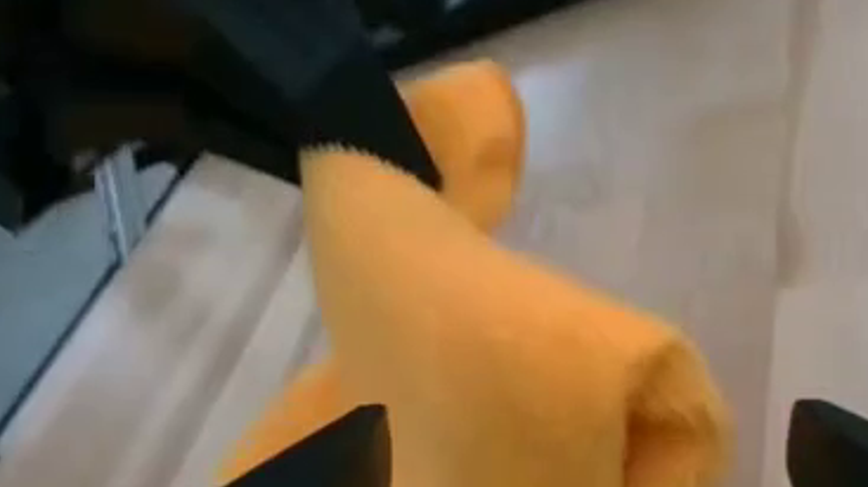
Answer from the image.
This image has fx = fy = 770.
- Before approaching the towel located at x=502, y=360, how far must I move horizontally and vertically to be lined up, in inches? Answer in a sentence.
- Move the gripper 0.5 inches to the left and 0.1 inches up.
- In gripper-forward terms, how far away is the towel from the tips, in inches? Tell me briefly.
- Around 0.8 inches to go.
